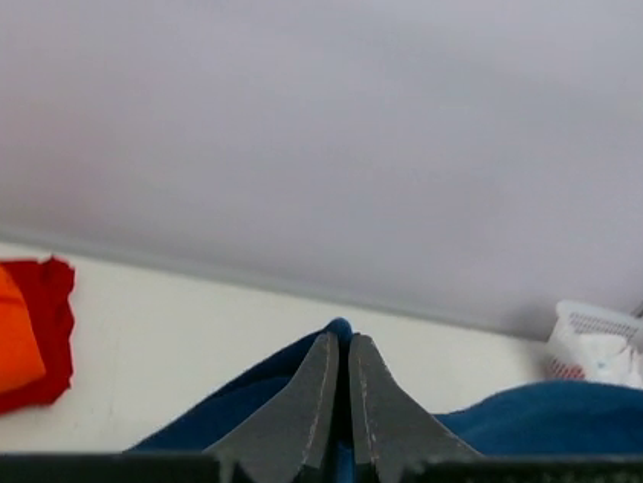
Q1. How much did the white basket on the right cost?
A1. I can't tell what the basket cost from this photo.

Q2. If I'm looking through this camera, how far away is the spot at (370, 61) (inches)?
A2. 27.6 inches

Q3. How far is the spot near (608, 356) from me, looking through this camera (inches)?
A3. 39.2 inches

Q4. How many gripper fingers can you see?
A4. Two fingers

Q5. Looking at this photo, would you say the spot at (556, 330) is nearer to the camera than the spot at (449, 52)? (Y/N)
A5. N

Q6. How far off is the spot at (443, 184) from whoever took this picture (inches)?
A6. 32.5 inches

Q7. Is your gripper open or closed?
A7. Closed, pinching blue fabric

